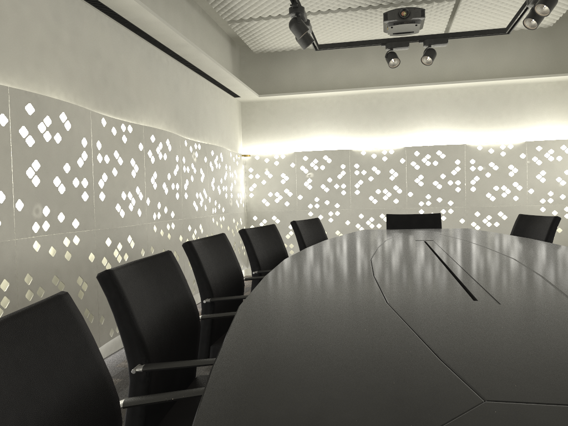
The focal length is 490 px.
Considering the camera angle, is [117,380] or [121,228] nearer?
[117,380]

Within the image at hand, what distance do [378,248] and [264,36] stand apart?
10.5ft

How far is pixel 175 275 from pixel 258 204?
4.12 m

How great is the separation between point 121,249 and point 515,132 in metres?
4.18

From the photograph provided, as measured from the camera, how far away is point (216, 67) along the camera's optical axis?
416 centimetres

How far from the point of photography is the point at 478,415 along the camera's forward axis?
1.82 feet

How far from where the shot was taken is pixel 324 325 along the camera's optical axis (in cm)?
96

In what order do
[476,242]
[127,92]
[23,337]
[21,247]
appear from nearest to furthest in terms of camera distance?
[23,337] < [21,247] < [476,242] < [127,92]

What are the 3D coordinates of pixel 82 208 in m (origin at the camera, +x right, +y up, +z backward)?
(-1.06, 0.02, -2.60)

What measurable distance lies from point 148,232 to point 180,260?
556 millimetres

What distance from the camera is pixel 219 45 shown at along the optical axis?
5020 mm

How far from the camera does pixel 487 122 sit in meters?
5.19

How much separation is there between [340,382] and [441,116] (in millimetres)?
5051

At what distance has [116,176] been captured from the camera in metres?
2.91

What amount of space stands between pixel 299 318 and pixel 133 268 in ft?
1.61

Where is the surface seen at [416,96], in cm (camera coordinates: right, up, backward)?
(144, 126, -532)

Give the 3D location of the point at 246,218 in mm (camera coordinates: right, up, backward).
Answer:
(-427, -60, -5608)

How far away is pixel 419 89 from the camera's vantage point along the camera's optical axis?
523cm

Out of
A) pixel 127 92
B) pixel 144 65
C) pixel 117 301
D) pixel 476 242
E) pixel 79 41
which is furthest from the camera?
pixel 144 65

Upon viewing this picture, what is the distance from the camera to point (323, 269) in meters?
1.70

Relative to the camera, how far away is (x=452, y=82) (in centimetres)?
502

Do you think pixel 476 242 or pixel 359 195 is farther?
pixel 359 195

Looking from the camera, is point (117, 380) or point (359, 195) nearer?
point (117, 380)
